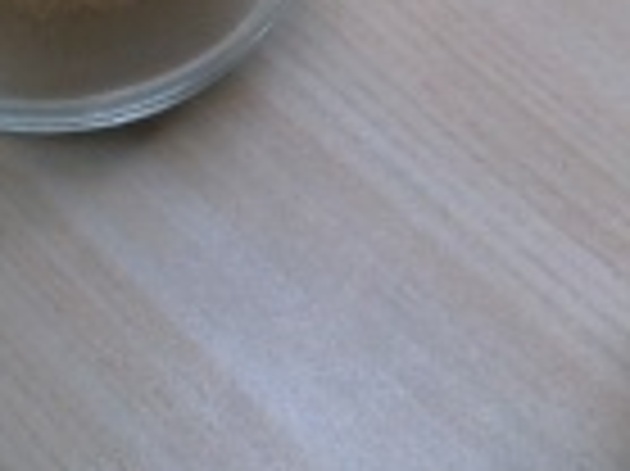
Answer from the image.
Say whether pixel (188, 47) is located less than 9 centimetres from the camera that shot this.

no

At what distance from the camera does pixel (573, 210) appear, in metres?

roughly 0.142 metres

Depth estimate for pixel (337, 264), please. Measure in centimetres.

roughly 13.2 centimetres

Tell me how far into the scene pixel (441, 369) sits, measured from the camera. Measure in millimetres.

roughly 127 millimetres

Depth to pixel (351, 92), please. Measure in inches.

roughly 5.7 inches

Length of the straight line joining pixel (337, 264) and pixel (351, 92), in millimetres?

roughly 28 millimetres

